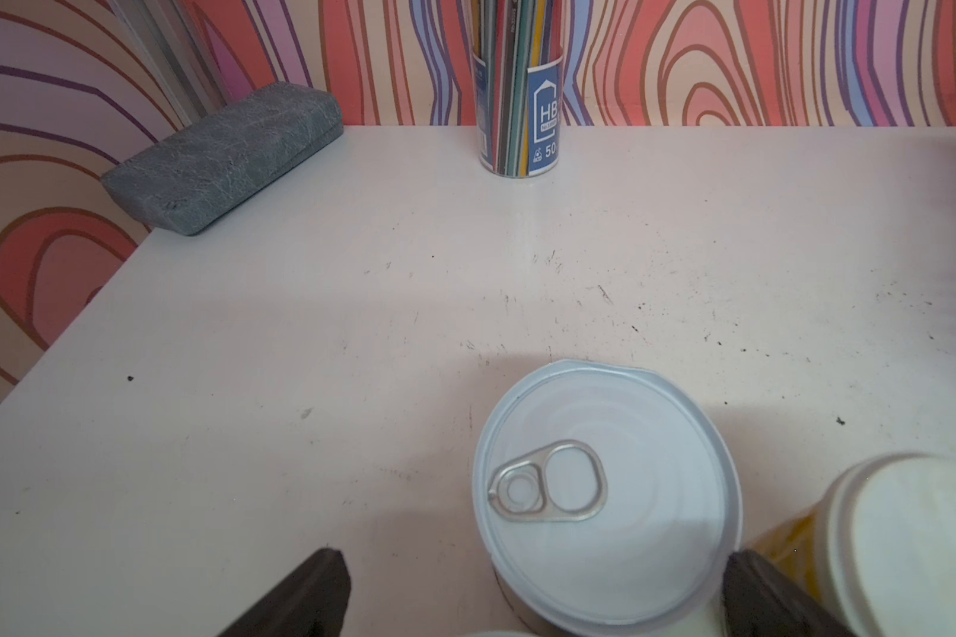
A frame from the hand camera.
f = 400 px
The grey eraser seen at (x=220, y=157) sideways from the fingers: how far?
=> Should be 0.221 m to the left.
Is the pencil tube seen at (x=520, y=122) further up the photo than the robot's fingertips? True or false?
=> True.
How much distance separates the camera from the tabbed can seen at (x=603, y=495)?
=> The camera is 0.110 m from the tabbed can seen at (x=603, y=495).
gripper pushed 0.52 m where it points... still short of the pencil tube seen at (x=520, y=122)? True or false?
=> false
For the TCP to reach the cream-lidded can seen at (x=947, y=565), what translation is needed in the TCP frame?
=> Should be 0.093 m to the right, 0.007 m up and 0.003 m back.
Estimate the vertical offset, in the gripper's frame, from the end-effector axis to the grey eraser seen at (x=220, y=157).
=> In gripper coordinates, the vertical correction needed to align with the grey eraser seen at (x=220, y=157) is 0.073 m up.
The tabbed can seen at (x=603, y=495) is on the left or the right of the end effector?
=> Right!
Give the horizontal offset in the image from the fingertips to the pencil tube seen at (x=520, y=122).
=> Probably 0.008 m to the left.
